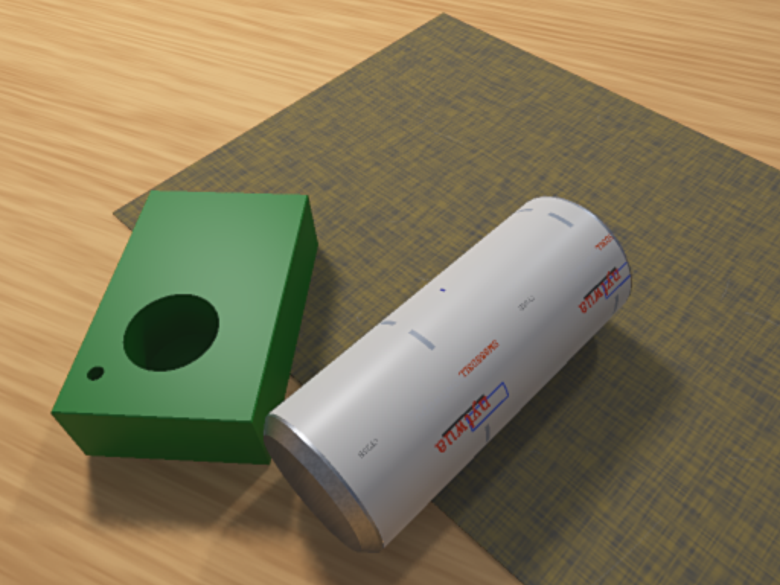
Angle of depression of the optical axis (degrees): 52
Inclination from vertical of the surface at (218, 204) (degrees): 90
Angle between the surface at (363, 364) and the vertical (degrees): 70
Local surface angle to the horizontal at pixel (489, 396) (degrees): 58
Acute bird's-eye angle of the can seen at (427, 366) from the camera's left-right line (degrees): 44
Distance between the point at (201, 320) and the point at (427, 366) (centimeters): 11
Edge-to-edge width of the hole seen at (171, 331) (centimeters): 3
